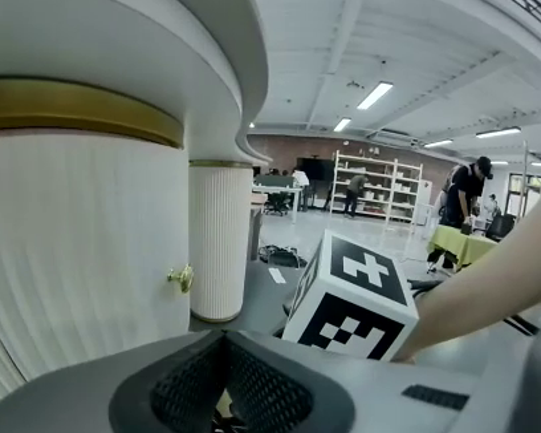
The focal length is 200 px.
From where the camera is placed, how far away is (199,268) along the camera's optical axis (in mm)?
796

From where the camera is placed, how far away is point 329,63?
261.4cm

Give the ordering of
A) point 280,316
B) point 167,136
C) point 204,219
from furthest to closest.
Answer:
point 280,316 → point 204,219 → point 167,136

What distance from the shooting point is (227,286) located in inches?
33.20

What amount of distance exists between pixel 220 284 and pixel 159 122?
0.798 m

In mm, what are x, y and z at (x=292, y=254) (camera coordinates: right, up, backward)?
(251, -419, -2256)

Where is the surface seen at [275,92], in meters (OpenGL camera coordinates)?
(0.187, 2.606, -3.979)

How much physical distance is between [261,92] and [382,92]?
3.633 m

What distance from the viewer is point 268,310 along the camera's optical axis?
1036 mm

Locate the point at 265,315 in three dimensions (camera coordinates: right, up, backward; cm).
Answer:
(-0.9, -51.6, -98.8)

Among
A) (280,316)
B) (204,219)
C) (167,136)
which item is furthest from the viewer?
(280,316)

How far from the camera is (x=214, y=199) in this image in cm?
72.5

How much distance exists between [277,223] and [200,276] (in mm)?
3672

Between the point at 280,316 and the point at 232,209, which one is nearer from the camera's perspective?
the point at 232,209

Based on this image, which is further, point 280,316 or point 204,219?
point 280,316

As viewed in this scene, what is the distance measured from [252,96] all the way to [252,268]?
1437 millimetres

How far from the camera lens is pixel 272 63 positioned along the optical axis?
9.364 ft

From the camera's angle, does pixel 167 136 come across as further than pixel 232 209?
No

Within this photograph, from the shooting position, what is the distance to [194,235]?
771 millimetres

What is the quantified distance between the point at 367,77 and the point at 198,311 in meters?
4.091

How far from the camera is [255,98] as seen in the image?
0.528 ft

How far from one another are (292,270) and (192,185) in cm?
109.2

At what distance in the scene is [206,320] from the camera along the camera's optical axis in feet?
2.780
